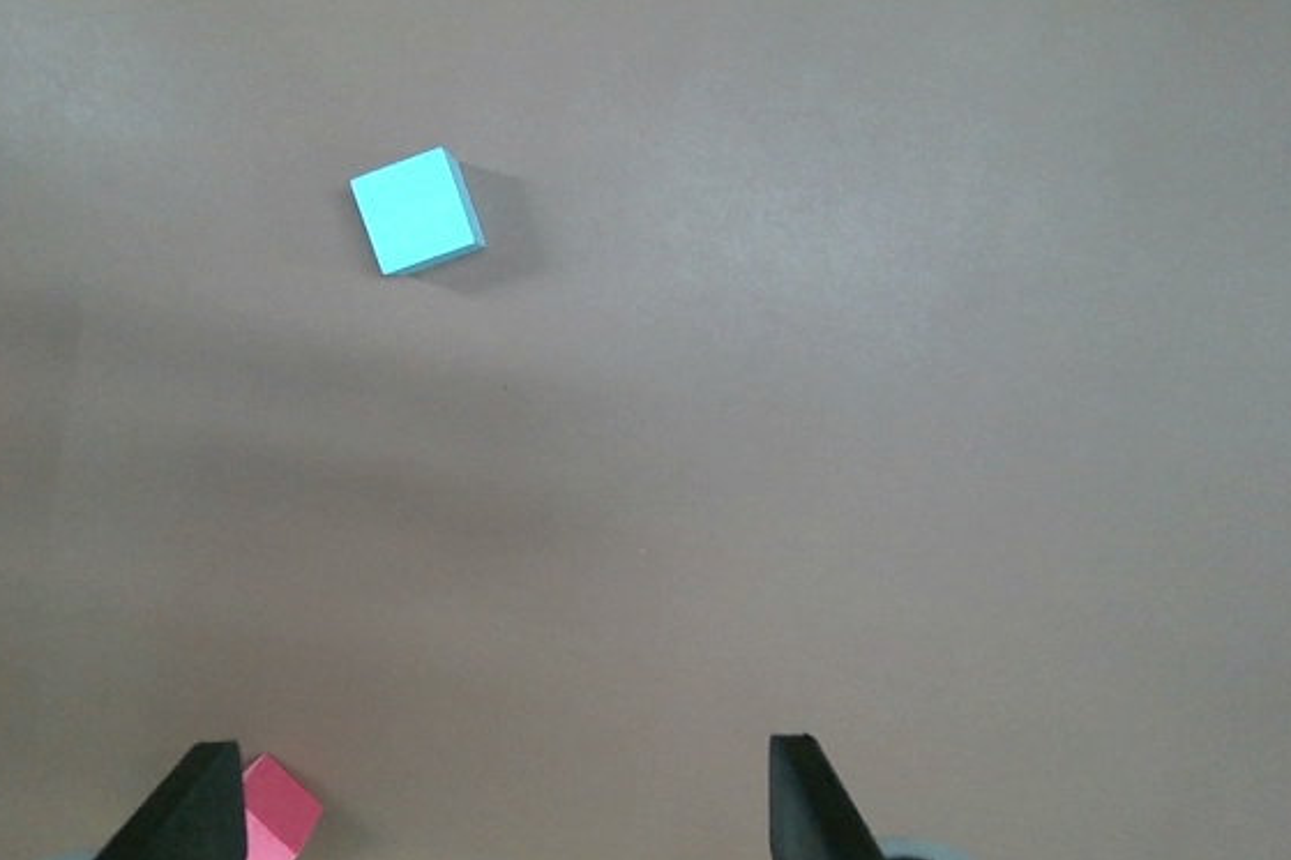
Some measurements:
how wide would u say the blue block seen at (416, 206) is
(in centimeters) I'd say 6.4 cm.
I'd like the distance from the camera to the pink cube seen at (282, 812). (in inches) Roughly 24.4 in from the viewpoint.
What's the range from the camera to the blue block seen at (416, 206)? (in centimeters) It's 52.4 cm away.
